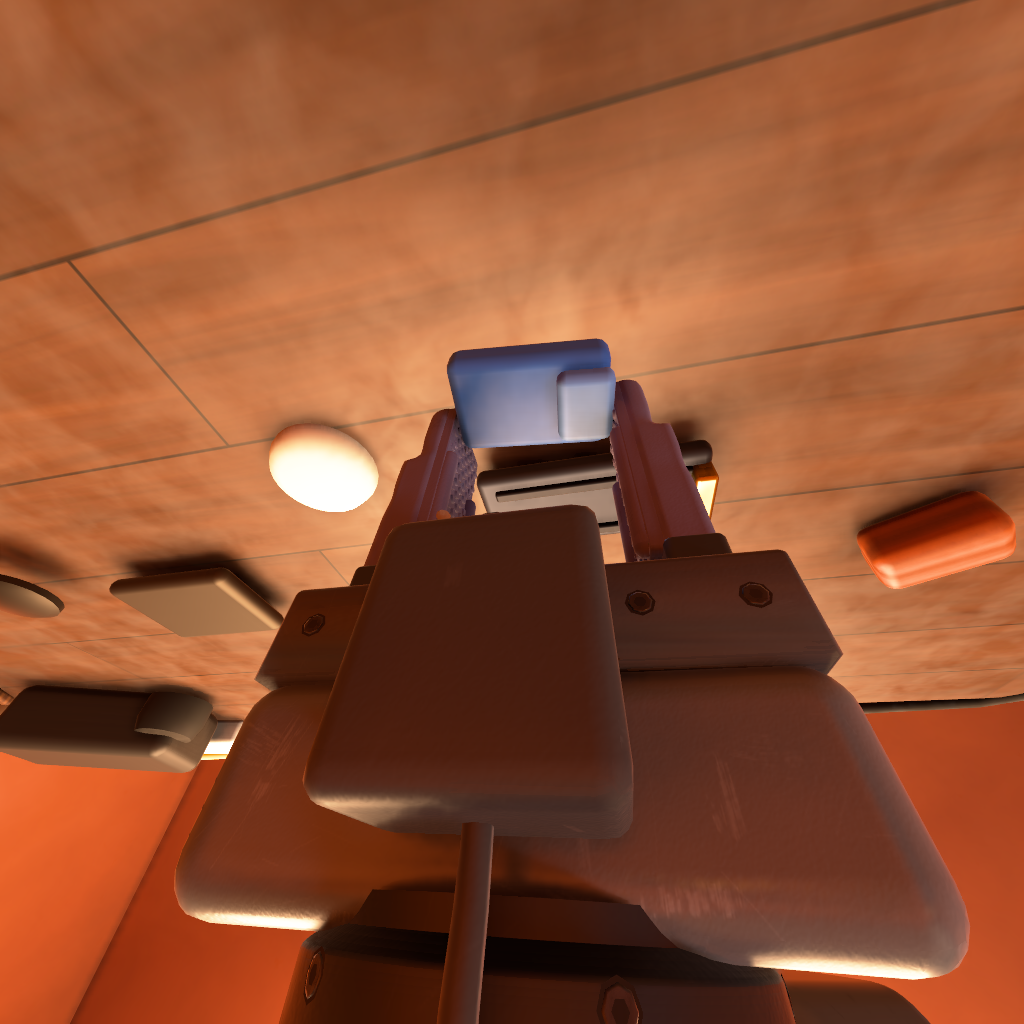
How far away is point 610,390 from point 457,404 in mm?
50

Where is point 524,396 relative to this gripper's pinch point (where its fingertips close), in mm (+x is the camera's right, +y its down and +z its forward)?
(-6, -5, -23)

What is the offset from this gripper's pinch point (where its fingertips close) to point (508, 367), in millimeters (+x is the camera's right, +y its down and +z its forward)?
(-11, -12, -30)

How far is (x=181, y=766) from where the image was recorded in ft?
2.139

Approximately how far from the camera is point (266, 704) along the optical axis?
6.8cm

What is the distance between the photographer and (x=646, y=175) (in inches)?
6.95

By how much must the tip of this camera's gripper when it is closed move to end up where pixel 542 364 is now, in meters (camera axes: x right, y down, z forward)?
(0.000, -0.013, -0.031)

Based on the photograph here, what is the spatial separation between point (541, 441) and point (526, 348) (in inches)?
1.25

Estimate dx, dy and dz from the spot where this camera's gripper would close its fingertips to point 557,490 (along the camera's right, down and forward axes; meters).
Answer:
(0.021, 0.018, 0.116)

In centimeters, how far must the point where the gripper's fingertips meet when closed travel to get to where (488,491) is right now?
12.8

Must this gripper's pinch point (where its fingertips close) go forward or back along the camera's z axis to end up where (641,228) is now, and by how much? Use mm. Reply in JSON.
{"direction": "forward", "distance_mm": 36}

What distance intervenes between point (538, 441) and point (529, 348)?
3.2 cm

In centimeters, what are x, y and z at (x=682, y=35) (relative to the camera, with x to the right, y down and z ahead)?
(6.2, -17.4, 14.8)

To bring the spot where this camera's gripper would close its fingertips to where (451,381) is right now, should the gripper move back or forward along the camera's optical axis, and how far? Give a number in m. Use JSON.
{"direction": "back", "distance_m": 0.025}

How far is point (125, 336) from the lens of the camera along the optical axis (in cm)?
23.6

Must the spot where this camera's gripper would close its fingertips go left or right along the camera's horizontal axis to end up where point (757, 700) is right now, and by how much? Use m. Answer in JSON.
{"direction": "right", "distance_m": 0.023}

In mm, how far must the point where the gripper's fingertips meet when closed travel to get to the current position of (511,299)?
100

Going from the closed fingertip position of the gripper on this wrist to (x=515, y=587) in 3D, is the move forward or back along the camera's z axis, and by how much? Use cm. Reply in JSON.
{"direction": "back", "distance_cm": 10.7}

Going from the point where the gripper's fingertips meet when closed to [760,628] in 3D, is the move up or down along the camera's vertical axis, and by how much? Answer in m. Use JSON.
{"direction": "down", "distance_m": 0.050}

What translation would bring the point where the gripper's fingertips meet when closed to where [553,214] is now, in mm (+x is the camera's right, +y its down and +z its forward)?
(10, -105, 33)
